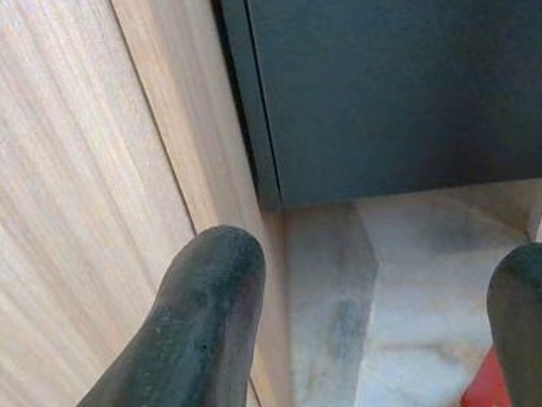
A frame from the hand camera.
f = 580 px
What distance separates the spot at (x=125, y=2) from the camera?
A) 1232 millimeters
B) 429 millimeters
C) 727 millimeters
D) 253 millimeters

D

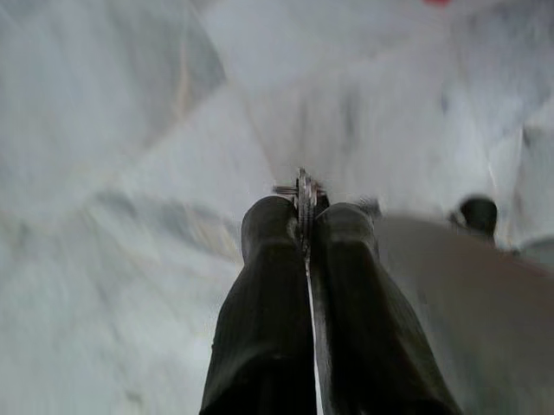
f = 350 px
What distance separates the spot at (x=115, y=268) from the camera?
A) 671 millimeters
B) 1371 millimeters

A

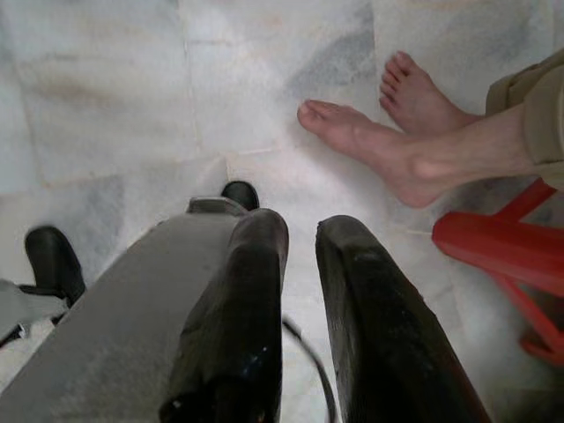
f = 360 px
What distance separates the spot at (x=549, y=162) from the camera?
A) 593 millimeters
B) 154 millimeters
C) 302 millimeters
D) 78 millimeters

C

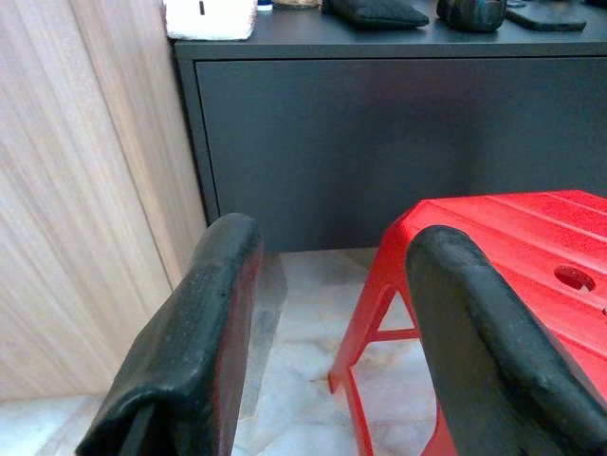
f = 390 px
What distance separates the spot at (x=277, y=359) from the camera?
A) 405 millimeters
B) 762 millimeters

B

